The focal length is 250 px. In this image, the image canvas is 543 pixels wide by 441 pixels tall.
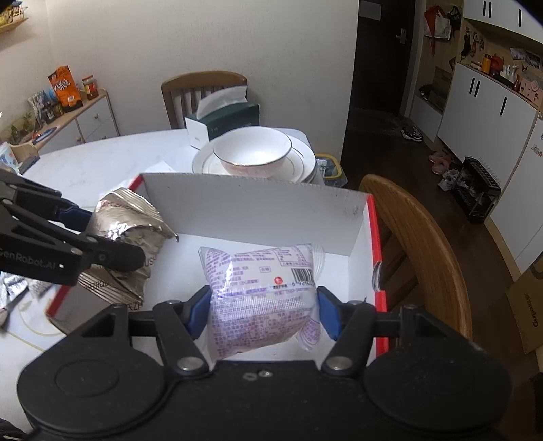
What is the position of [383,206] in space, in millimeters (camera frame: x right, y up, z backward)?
(210, 46, -415)

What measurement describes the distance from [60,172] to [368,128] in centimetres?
248.0

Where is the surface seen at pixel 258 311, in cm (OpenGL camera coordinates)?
(-0.3, -3.9, -11.9)

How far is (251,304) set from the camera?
4.70 inches

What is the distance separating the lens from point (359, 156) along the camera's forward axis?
1.880m

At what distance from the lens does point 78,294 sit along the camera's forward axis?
19.6cm

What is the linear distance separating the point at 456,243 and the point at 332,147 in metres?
1.004

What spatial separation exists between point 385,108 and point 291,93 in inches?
80.55

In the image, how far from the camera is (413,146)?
2053 mm

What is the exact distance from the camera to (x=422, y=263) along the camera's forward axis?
13.15 inches

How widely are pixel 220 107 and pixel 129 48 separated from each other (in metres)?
0.953

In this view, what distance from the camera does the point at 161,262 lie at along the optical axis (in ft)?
1.065

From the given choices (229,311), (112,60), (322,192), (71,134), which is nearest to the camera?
(229,311)

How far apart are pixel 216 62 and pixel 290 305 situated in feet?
4.026

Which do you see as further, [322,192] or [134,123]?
[134,123]

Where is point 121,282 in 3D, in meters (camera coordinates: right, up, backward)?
(-0.107, -0.037, -0.164)

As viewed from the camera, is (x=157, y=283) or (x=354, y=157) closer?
(x=157, y=283)

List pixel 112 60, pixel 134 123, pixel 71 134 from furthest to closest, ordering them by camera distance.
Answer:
pixel 134 123, pixel 112 60, pixel 71 134

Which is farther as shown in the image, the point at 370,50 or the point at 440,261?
the point at 370,50

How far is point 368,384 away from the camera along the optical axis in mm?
47

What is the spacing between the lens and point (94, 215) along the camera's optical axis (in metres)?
0.166

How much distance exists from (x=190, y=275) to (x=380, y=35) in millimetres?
2928

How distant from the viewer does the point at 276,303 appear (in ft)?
0.397
